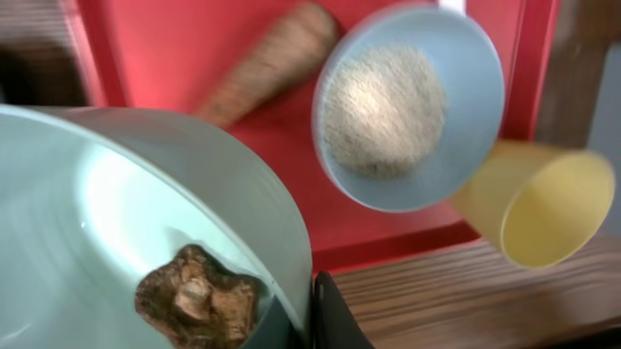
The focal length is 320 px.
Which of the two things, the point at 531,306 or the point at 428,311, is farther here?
the point at 531,306

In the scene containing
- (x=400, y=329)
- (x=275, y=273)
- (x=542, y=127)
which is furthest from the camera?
(x=400, y=329)

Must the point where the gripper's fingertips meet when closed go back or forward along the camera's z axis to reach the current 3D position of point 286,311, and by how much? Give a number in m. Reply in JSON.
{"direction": "back", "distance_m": 0.030}

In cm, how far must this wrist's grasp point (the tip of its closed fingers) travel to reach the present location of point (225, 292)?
3.1

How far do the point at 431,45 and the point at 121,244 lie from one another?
201 millimetres

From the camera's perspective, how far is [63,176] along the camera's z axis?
0.103 meters

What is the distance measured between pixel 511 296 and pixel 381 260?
18.4 cm

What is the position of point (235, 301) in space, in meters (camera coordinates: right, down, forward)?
(-0.025, 0.042, 0.105)

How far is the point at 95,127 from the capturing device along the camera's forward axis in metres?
0.060

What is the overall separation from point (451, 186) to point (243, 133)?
0.145m

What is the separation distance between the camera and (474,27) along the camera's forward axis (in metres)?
0.172

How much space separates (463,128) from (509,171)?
45 millimetres

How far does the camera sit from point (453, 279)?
0.992 ft

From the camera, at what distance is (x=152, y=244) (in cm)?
11.7

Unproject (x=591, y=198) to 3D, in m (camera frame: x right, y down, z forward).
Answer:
(0.179, 0.014, 0.198)

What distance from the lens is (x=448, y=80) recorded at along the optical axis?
21.6cm

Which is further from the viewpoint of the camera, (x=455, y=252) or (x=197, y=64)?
(x=455, y=252)

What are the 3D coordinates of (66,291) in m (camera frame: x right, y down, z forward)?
(-0.086, 0.041, 0.110)

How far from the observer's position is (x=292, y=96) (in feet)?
0.684

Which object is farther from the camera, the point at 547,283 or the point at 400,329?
the point at 547,283

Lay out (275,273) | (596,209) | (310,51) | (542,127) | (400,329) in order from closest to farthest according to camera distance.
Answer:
(275,273) < (310,51) < (596,209) < (542,127) < (400,329)

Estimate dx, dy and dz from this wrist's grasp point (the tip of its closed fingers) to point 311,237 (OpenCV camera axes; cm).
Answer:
(0.2, 1.5, 15.3)

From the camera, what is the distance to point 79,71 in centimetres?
17.8

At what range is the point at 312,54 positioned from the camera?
0.172m

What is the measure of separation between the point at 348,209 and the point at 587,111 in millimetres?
225

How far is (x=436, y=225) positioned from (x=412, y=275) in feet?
0.177

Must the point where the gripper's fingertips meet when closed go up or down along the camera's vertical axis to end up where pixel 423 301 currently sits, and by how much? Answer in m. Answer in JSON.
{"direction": "down", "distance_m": 0.088}
